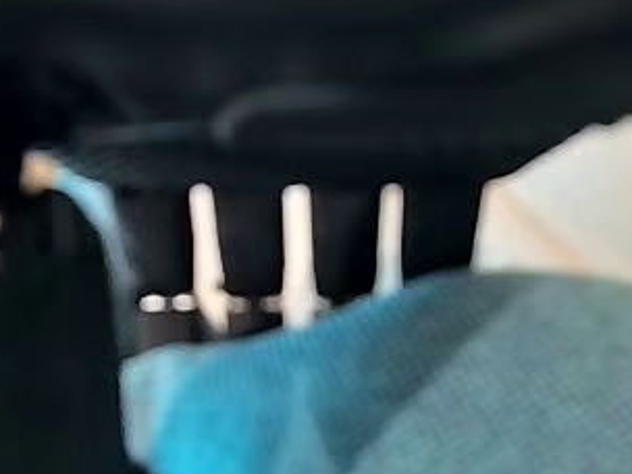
Depth estimate for the spot at (200, 217), please. A rough figure will do.
It's about 122 mm away.
Depth estimate for the spot at (163, 273), please. A rough figure will do.
It's about 123 mm away.
Depth estimate for the spot at (290, 127), please. A rough figure will do.
It's about 71 mm away.
Depth estimate for the spot at (53, 352), please. A rough figure will do.
It's about 66 mm away.
